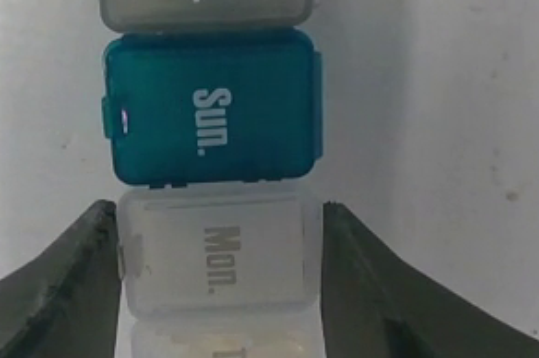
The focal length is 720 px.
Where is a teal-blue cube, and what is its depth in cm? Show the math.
Pixel: (209, 106)
Opposite edges: (103, 113), (319, 103)
Size in the image = √((319 - 103)² + (113 - 103)²) = 216 px
True size ≈ 3.9 cm
Distance = focal length · true size / size in the image = 720 · 3.9 / 216 = 13.0 cm
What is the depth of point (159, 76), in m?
0.128
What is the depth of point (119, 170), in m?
0.133
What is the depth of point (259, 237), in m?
0.143
